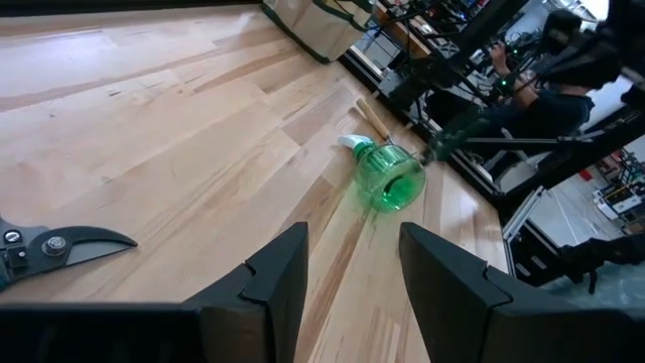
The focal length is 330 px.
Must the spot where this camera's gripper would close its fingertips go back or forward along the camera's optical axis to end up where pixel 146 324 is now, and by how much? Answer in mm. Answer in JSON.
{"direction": "back", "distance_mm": 75}

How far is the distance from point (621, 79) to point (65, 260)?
2.045ft

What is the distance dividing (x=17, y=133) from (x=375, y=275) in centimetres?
36.2

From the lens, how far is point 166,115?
0.347 meters

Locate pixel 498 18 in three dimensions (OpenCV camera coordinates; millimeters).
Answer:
(340, -324, 633)

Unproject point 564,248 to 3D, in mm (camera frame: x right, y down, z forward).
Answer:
(645, 172, 869)

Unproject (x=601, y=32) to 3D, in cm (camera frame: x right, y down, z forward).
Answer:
(36.6, -20.1, 42.9)

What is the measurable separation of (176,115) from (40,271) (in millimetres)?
204

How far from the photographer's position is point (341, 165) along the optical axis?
1.625 ft

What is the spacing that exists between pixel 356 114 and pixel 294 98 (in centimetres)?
15.5

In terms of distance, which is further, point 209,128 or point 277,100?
point 277,100

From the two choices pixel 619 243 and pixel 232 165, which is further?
pixel 619 243

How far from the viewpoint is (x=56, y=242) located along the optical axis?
0.207 meters

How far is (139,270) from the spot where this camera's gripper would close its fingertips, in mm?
201

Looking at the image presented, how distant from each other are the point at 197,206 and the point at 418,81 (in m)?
0.592

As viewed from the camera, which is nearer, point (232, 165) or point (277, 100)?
point (232, 165)

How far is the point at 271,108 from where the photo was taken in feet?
1.562

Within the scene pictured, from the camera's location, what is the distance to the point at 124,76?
1.127 feet

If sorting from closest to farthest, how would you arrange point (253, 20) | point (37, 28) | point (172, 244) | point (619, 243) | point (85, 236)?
point (85, 236) → point (172, 244) → point (37, 28) → point (253, 20) → point (619, 243)

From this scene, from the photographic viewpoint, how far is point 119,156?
284 millimetres

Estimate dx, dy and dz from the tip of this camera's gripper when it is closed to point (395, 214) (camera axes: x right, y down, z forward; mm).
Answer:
(100, 27, 398)

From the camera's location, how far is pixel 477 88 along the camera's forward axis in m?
1.840

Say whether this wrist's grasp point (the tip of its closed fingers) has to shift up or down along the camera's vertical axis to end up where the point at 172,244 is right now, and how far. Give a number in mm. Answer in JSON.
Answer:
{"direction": "down", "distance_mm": 30}

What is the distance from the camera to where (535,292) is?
0.062 meters

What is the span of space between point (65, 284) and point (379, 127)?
1.802 feet

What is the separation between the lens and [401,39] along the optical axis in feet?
5.481

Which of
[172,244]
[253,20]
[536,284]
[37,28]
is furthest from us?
[536,284]
